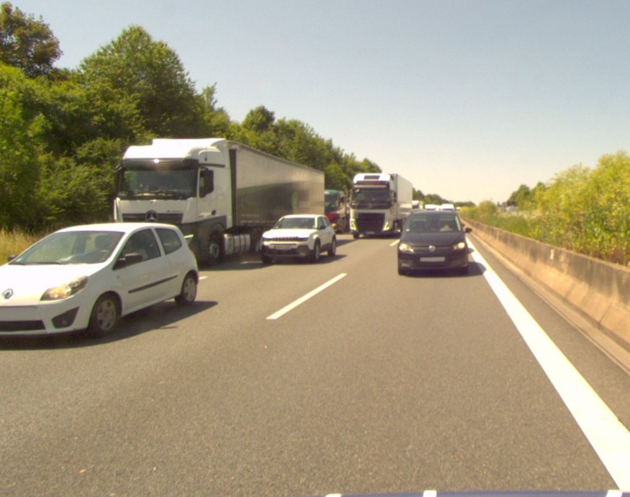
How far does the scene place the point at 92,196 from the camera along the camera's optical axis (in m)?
29.6

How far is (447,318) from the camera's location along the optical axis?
8.35 meters

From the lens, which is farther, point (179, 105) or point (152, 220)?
point (179, 105)

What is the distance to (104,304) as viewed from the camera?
26.0 feet

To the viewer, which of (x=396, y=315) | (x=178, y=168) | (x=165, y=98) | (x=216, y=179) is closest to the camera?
(x=396, y=315)

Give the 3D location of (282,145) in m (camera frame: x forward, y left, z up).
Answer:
(66.63, 3.05, 12.28)

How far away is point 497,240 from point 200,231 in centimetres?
1235

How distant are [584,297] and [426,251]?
5324mm

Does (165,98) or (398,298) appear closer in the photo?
(398,298)

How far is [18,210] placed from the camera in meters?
24.7

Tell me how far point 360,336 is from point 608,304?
3374mm

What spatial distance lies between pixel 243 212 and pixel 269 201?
258 centimetres

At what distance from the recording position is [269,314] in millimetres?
9687

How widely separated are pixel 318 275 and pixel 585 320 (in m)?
8.74

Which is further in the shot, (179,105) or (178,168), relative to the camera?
(179,105)

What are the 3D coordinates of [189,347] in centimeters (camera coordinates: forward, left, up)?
(769, 150, -126)

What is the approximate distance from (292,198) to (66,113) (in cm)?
1486

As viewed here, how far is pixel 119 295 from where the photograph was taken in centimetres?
821

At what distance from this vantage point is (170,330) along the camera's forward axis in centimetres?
885

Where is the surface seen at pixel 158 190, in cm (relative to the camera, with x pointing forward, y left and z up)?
(1655, 411, 164)

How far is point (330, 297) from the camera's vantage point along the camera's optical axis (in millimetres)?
11181

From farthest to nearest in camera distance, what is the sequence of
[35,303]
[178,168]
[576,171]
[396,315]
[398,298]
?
[178,168], [576,171], [398,298], [396,315], [35,303]

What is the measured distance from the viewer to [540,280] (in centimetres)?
1113
